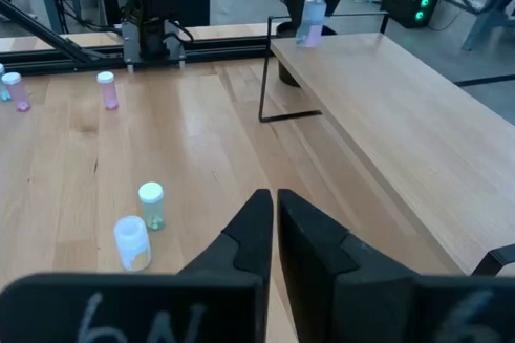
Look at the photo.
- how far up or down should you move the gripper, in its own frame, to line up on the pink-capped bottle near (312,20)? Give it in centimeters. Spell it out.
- Six centimetres up
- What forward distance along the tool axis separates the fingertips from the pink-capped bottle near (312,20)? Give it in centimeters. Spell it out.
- Forty-two centimetres
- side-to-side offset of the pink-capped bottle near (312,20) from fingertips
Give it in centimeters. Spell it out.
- Nine centimetres right
